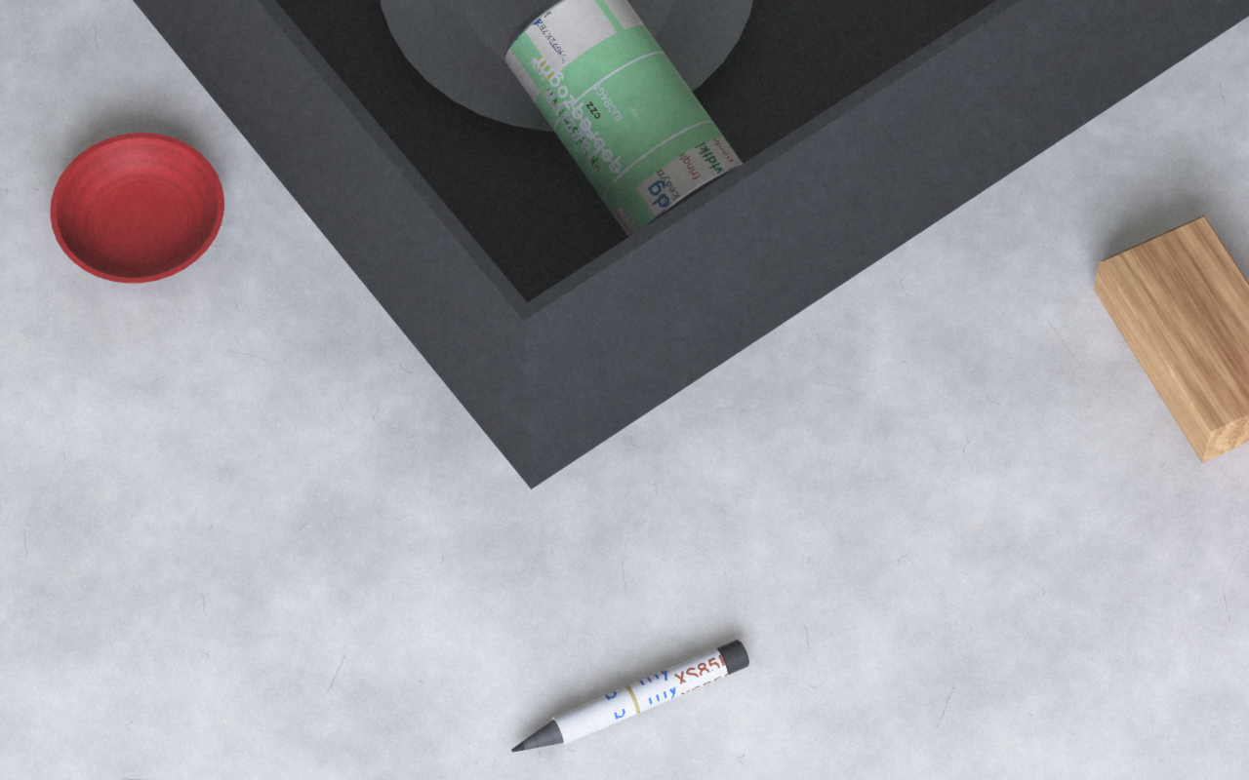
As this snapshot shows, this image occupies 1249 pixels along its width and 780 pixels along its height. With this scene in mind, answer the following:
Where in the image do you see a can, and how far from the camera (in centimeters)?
[619,107], 199.1 centimeters

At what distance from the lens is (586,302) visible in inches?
73.44

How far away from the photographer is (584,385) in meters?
1.935

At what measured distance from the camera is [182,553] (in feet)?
6.472

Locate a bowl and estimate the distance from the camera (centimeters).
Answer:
[137, 208], 205.5 centimeters

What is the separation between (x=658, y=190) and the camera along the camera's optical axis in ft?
6.512

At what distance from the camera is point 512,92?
207.4 centimetres

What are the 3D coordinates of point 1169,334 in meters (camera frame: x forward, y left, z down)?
(1.992, -0.262, -0.027)

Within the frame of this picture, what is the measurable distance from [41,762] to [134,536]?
4.80 inches

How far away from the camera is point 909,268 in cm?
204.5

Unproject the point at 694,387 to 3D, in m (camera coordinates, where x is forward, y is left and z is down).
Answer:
(2.014, -0.034, -0.001)

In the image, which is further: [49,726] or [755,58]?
[755,58]

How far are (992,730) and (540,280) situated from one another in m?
0.320

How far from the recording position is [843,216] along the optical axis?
1.977 metres

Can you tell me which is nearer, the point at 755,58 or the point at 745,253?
the point at 745,253

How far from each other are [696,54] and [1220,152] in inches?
10.52

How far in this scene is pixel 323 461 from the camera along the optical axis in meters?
1.995

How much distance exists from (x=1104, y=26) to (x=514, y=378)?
34.5cm
